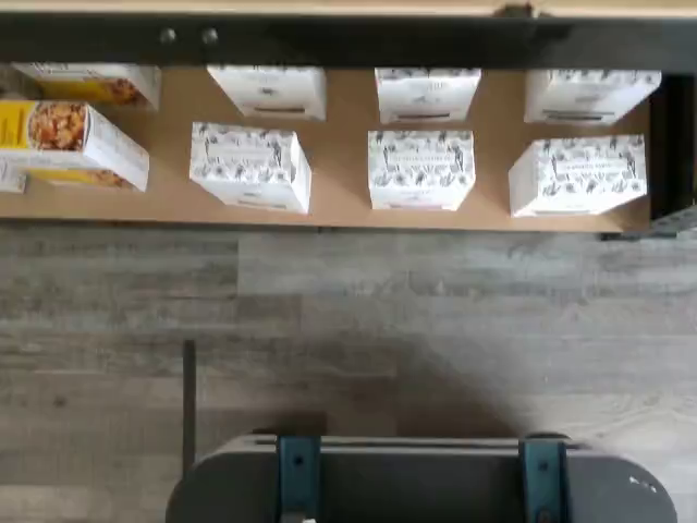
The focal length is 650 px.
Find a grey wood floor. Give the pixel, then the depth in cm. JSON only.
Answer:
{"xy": [350, 317], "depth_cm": 100.0}

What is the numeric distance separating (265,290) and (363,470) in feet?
1.369

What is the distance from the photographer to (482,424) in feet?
3.214

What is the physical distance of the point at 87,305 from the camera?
1.023 m

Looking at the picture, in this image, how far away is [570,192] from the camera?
0.741 m

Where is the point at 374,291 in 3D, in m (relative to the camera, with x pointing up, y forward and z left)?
(-0.027, 1.001, -0.025)

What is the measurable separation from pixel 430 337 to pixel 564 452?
38.4 centimetres

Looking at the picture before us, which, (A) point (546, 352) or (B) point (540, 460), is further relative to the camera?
(A) point (546, 352)

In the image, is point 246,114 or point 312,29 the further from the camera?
point 246,114

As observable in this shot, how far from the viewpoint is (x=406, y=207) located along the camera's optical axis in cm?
89.8

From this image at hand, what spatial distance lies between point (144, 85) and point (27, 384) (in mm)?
495

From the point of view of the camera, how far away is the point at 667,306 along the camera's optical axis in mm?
971

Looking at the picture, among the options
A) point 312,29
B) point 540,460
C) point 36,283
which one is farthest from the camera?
point 36,283

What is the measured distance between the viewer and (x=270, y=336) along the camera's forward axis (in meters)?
1.005

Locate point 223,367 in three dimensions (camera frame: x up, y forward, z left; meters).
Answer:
(-0.144, 1.005, 0.205)

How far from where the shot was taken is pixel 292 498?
24.84 inches

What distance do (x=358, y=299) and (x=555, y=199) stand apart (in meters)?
0.345

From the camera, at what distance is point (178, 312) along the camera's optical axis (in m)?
1.015
